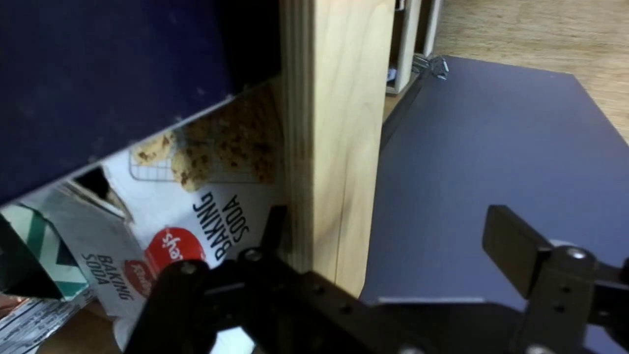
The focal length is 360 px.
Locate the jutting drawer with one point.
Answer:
(339, 143)

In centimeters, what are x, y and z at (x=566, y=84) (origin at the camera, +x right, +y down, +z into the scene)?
(66.7, -25.0, 96.6)

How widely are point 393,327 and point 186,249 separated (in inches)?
4.38

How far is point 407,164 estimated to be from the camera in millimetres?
512

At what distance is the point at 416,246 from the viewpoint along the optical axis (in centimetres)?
36.7

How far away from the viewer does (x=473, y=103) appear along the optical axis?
0.775m

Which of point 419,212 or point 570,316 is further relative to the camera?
point 419,212

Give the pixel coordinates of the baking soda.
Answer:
(196, 221)

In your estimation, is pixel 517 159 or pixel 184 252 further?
pixel 517 159

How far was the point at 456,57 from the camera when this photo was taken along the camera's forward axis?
46.53 inches

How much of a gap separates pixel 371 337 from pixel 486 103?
823 millimetres

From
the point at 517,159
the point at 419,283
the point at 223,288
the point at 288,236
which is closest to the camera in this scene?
the point at 223,288

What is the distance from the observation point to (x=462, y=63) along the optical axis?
1128 millimetres

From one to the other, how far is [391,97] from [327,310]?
2.415 ft

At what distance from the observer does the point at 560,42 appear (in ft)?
3.720

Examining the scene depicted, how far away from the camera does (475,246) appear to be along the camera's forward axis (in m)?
0.371

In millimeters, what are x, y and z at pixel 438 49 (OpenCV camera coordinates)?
(430, -459, 1285)

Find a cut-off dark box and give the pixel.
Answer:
(108, 73)

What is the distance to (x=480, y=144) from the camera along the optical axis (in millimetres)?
595

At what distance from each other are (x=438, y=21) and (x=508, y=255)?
1144 mm
